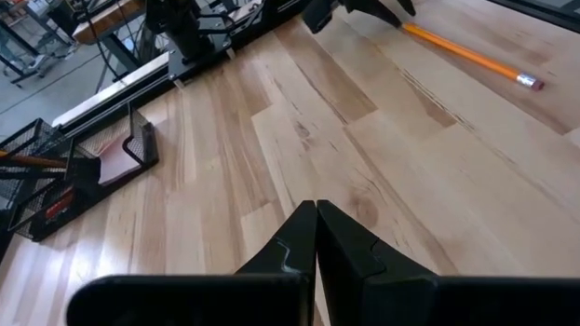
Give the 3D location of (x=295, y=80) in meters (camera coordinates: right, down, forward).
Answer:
(0.008, -0.110, 0.401)

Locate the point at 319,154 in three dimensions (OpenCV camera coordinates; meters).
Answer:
(0.030, -0.009, 0.302)

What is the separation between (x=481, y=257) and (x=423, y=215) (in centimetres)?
4.5

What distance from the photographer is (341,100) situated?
0.340 meters

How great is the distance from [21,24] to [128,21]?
4561mm

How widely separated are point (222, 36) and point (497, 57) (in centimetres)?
41.5

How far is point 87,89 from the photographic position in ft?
10.965

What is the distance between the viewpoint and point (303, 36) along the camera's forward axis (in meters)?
0.467

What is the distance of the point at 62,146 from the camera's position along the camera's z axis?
0.430 meters

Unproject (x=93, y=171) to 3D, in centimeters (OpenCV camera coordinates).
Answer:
(-27.7, 1.2, 42.5)

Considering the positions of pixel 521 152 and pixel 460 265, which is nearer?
pixel 460 265

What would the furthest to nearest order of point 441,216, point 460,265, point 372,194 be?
point 372,194 > point 441,216 > point 460,265

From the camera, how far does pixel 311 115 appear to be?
34.5 cm

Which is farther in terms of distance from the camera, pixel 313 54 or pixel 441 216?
pixel 313 54

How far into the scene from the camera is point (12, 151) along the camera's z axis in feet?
1.278

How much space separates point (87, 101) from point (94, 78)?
348.8cm

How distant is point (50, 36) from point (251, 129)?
5.854 metres

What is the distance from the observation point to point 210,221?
0.306 meters

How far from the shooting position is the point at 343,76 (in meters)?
0.365

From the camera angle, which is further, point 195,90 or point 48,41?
point 48,41

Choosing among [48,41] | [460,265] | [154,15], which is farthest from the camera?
[48,41]

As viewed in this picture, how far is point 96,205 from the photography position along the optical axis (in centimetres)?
41.0

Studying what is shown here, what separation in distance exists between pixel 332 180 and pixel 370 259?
0.213m
